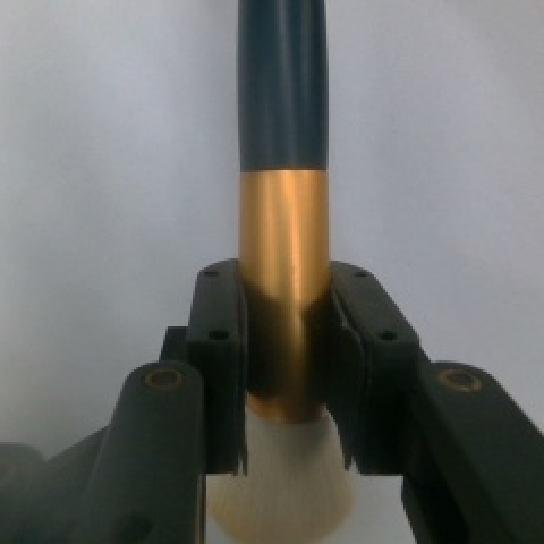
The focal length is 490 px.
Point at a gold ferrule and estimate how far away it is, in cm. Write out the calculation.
Pixel: (282, 255)
Edges: (284, 171), (284, 420)
Size in pixels = 420 - 171 = 249 px
True size ~ 4.1 cm
Depth = focal length * true size / size in pixels = 490 * 4.1 / 249 = 8.1 cm
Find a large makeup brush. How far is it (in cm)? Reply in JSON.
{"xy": [282, 504], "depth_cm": 7.7}
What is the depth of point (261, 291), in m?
0.081
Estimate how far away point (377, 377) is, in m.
0.070
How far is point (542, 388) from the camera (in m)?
0.145
